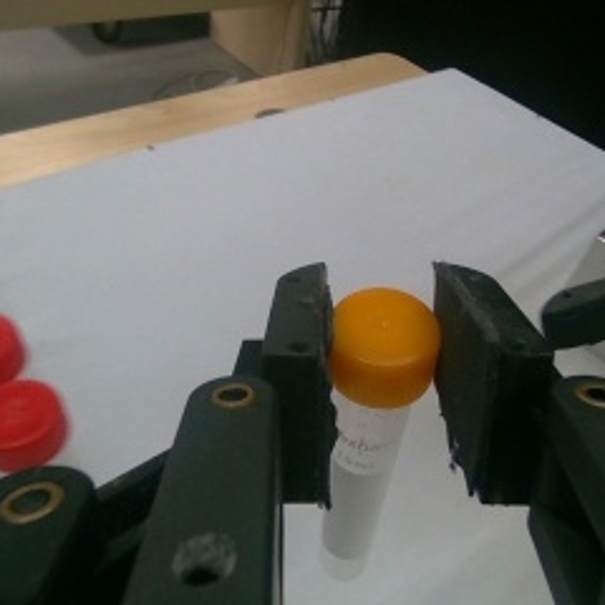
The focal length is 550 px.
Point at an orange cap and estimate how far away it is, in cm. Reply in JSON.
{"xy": [386, 331], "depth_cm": 10.0}
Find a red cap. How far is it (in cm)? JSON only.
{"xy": [18, 414], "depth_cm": 13.1}
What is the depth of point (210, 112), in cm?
53.6
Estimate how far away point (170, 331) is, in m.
0.32
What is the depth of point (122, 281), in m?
0.34
